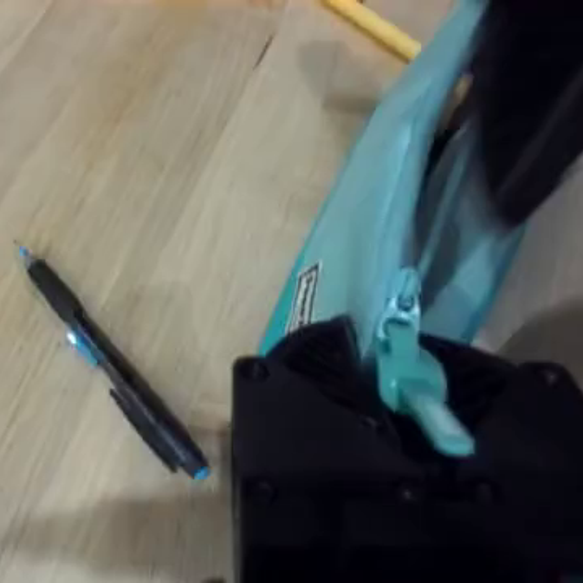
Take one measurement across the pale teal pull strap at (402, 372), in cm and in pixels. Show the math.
Physical size: about 1.8 cm
Edges: (377, 381), (437, 361)
Size in pixels = sqrt((437 - 377)^2 + (381 - 361)^2) = 63 px
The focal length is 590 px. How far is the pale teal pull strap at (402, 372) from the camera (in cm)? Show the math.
Depth = focal length * physical size / size in pixels = 590 * 1.8 / 63 = 16.9 cm
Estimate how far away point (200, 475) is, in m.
0.248
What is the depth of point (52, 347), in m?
0.279
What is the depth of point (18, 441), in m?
0.262
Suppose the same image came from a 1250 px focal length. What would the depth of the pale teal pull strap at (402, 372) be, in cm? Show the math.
Depth = focal length * physical size / size in pixels = 1250 * 1.8 / 63 = 35.7 cm
